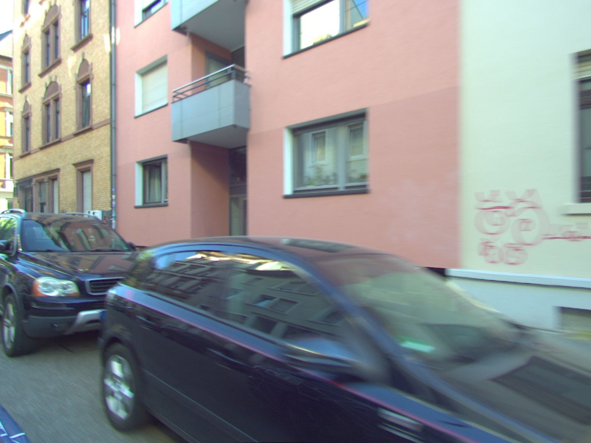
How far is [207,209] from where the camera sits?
9.67 meters

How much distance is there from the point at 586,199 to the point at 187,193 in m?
7.91

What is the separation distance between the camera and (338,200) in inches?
257

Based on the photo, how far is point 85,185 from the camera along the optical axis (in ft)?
46.2

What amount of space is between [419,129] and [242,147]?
18.1ft

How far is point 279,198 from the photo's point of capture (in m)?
7.41

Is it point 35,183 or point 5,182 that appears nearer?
point 35,183

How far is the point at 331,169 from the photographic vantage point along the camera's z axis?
742cm

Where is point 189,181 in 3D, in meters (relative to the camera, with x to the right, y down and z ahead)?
(-2.73, -1.00, 9.36)

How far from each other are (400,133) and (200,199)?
555cm

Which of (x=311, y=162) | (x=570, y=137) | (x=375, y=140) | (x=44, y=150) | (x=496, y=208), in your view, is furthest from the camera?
(x=44, y=150)

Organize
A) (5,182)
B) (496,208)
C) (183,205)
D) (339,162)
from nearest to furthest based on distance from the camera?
1. (496,208)
2. (339,162)
3. (183,205)
4. (5,182)

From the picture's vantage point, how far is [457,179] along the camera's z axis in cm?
527

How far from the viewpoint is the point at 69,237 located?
5.17m

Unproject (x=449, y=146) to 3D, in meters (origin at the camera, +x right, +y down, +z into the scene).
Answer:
(2.18, -1.04, 5.32)

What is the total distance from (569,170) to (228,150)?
7.77 metres

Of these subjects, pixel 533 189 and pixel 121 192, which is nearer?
pixel 533 189

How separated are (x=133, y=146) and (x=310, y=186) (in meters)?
6.68

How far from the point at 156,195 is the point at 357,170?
24.9ft

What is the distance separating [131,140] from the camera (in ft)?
37.3

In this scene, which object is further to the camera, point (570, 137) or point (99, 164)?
point (99, 164)

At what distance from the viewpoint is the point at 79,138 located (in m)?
14.0

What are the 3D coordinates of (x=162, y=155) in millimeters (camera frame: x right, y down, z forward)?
(-3745, -1809, 10196)
